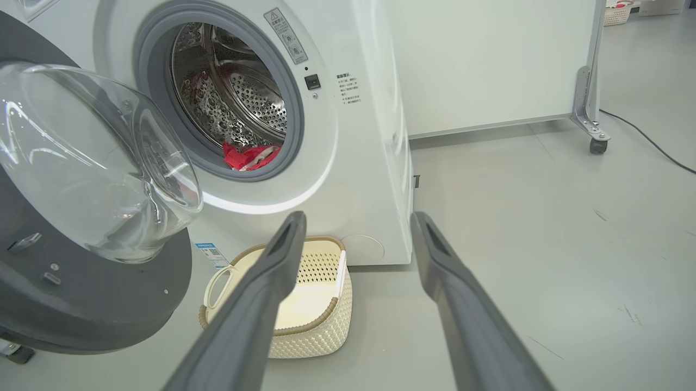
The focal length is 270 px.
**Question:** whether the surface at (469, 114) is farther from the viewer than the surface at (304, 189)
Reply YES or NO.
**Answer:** YES

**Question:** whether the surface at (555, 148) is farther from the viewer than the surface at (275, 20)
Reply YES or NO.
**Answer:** YES

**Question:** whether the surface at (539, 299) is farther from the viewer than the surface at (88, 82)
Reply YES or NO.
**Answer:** YES

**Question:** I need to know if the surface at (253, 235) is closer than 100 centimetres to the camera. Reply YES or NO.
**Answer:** YES

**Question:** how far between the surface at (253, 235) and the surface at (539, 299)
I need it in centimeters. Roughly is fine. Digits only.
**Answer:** 55

